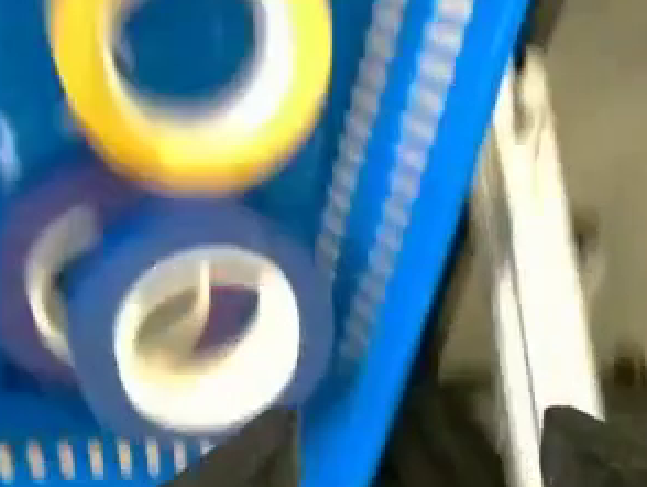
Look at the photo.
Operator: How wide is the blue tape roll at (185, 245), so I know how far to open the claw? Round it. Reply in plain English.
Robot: For the blue tape roll at (185, 245), the width is 6 centimeters.
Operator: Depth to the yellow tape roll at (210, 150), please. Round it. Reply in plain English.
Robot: Along the camera's viewing axis, the yellow tape roll at (210, 150) is 17 centimeters out.
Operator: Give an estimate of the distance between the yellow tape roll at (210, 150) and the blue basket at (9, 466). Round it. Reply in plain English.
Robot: Straight-line distance, the yellow tape roll at (210, 150) to the blue basket at (9, 466): 9 centimeters.
